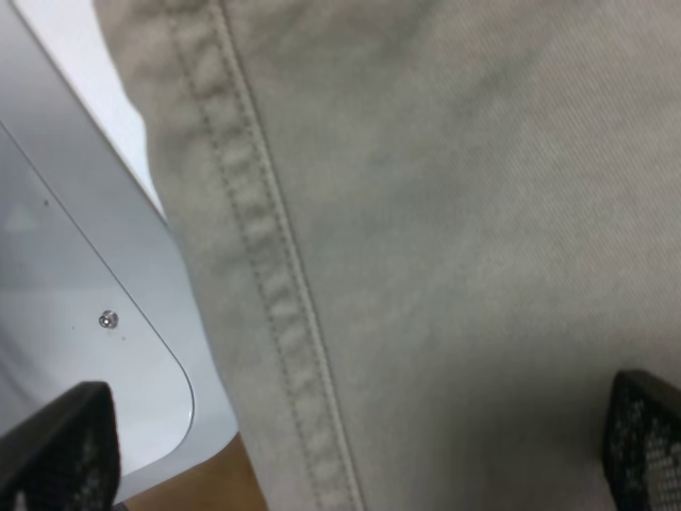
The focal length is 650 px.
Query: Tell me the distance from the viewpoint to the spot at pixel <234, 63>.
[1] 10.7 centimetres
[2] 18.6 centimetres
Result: 1
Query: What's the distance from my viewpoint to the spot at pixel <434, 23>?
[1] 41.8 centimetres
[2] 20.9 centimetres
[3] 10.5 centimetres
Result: 3
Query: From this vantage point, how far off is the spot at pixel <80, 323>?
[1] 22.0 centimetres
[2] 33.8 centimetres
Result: 2
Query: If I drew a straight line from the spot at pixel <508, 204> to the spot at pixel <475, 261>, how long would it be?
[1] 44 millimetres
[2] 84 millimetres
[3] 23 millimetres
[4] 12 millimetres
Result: 4
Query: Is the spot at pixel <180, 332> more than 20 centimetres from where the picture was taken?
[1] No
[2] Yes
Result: 2
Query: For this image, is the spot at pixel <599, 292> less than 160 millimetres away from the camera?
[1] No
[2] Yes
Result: 2
